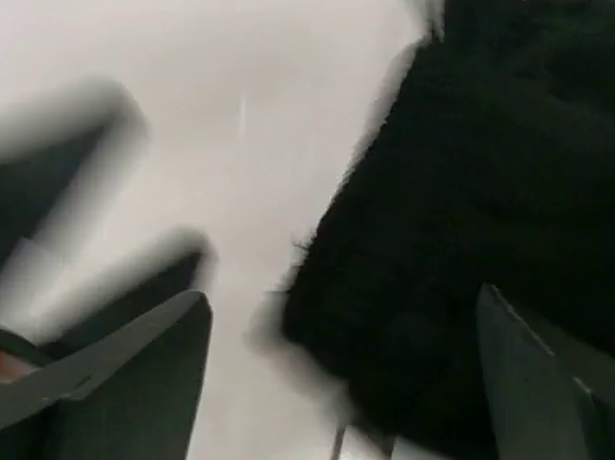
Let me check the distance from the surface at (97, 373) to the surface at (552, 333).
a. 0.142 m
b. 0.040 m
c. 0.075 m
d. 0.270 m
c
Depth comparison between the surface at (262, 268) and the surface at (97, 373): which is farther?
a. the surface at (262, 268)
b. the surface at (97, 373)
a
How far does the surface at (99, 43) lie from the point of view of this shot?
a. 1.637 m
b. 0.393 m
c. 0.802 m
b
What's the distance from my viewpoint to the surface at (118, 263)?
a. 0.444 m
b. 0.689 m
a
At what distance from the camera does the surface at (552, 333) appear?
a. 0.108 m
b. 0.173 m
a
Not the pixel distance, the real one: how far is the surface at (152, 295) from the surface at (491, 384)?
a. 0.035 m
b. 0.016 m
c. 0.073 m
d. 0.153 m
d
